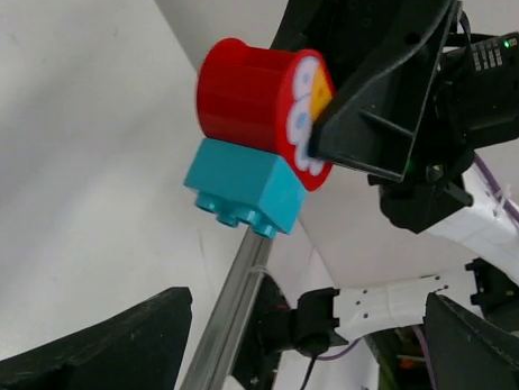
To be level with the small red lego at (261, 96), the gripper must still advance 44 mm.
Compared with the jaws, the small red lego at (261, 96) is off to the left.
